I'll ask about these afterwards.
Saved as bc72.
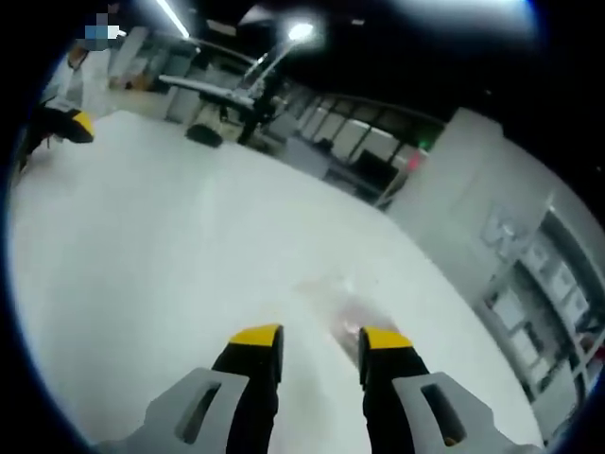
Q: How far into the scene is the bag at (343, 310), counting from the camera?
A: 0.209 meters
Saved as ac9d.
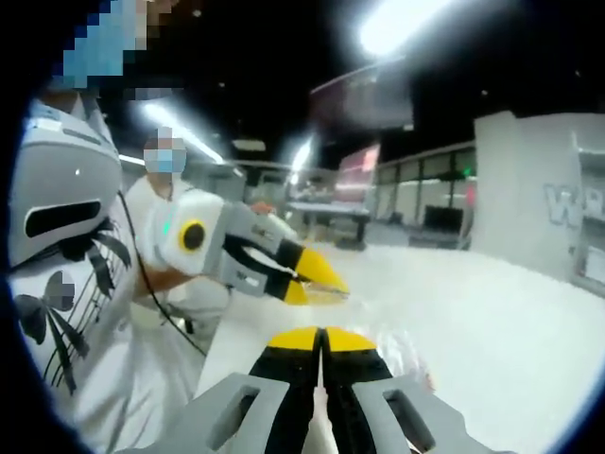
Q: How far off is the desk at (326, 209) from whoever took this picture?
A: 0.648 meters
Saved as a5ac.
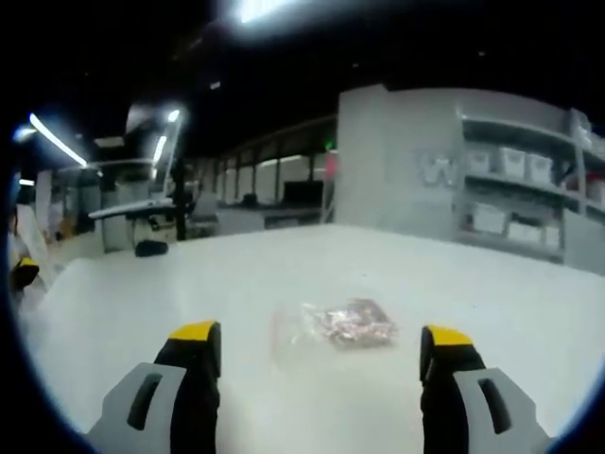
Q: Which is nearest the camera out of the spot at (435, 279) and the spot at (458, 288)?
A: the spot at (458, 288)
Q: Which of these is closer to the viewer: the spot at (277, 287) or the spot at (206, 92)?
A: the spot at (277, 287)
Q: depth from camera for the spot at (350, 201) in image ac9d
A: 0.780 meters
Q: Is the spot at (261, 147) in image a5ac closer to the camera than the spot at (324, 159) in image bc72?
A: no
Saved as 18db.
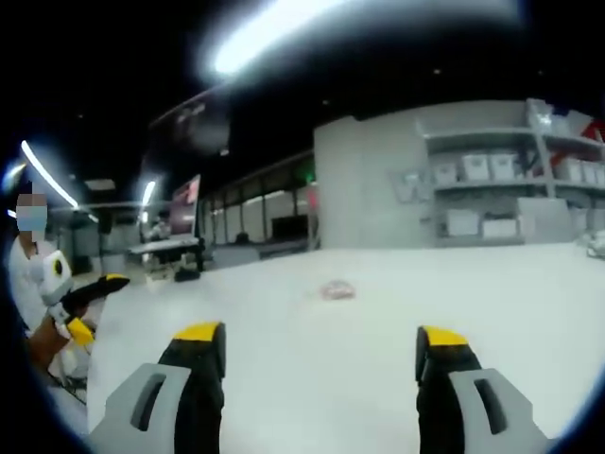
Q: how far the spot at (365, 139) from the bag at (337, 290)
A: 2.977 meters
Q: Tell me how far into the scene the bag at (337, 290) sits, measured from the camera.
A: 0.400 meters
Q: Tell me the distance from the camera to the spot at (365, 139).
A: 2.797 meters
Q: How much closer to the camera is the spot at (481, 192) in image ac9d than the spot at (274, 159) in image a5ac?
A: 1.992 meters
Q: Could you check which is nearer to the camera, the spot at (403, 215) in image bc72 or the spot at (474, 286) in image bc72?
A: the spot at (474, 286) in image bc72
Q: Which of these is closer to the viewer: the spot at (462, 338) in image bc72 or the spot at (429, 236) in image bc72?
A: the spot at (462, 338) in image bc72
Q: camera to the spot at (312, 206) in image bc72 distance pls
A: 0.425 meters
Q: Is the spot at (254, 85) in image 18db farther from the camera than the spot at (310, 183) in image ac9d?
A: no
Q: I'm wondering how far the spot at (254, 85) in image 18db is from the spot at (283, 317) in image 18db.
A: 3.111 meters
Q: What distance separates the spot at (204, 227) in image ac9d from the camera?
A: 0.144 meters
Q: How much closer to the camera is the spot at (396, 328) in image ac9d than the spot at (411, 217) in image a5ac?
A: 2.053 meters
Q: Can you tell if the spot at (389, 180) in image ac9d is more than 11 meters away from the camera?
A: no
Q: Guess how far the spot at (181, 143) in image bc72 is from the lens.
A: 0.308 meters
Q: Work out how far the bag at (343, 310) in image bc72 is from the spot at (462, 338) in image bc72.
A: 0.374 meters
